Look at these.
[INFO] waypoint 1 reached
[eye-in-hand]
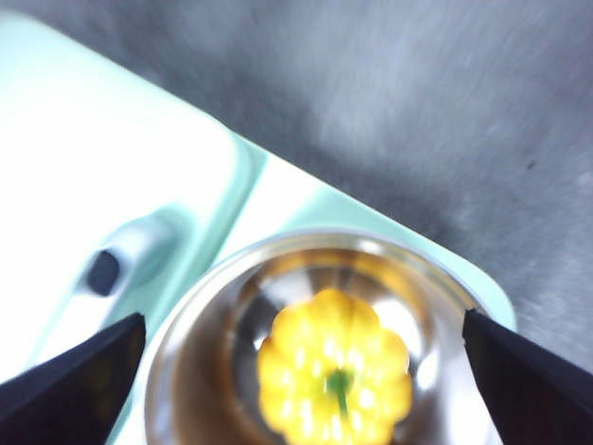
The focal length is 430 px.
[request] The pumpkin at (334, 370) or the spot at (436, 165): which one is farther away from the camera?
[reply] the spot at (436, 165)
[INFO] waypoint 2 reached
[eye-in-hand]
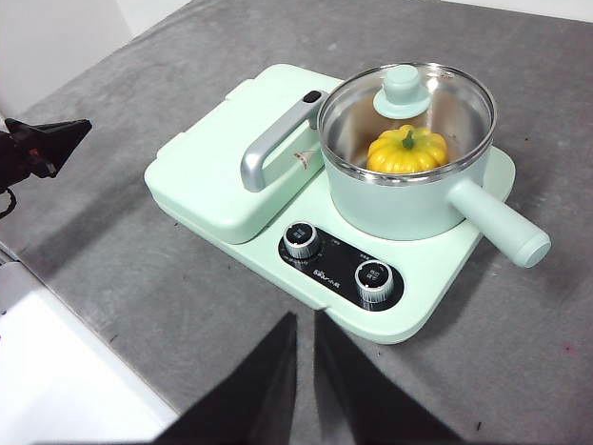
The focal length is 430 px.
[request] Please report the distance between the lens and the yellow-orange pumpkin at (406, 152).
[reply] 0.411 m
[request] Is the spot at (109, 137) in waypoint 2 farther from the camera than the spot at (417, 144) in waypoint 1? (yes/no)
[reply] yes
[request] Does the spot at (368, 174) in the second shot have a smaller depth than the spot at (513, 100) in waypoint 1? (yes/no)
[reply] no
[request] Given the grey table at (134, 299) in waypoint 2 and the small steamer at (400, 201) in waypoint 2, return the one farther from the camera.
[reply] the grey table
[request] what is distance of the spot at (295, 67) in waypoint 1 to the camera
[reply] 0.312 m
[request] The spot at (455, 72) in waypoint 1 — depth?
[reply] 0.305 m
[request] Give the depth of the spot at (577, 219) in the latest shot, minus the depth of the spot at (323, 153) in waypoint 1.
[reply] 0.139 m
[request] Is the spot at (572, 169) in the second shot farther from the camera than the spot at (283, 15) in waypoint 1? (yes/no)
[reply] yes
